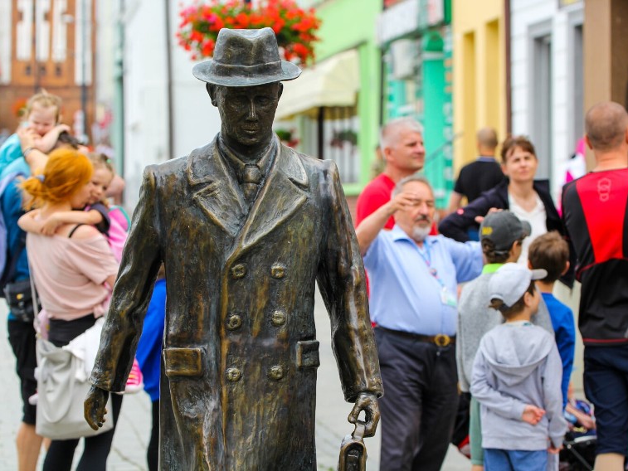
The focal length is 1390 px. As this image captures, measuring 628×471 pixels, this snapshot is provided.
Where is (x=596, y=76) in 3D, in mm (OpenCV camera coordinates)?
(2361, -1326, 11636)

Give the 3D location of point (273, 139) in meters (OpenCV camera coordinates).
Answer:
(-0.13, -0.30, 4.35)

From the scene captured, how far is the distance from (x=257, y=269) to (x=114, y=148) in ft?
151

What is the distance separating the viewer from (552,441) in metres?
6.24

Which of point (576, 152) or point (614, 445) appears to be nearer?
point (614, 445)

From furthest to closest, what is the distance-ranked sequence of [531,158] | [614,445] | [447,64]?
1. [447,64]
2. [531,158]
3. [614,445]

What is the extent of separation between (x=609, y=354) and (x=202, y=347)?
118 inches

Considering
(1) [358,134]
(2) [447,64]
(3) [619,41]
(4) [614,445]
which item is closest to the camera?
(4) [614,445]

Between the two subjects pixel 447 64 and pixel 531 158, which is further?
pixel 447 64

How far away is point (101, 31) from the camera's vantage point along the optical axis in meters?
62.7

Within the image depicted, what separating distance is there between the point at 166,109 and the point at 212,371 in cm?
2908

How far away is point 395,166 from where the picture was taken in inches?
293

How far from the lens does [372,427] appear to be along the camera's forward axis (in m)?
4.22

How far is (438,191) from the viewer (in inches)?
765

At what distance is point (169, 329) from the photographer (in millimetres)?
4265

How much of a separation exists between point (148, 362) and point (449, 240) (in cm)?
164

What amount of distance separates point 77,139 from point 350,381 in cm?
433

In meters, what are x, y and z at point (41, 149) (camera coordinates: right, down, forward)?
(-1.57, -0.49, 8.01)

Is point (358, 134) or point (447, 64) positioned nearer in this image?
point (447, 64)

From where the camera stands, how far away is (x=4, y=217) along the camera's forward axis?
7.49 m

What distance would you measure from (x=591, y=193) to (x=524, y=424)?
3.96 feet

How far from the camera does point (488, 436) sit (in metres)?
6.29

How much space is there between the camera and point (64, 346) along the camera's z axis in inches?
268
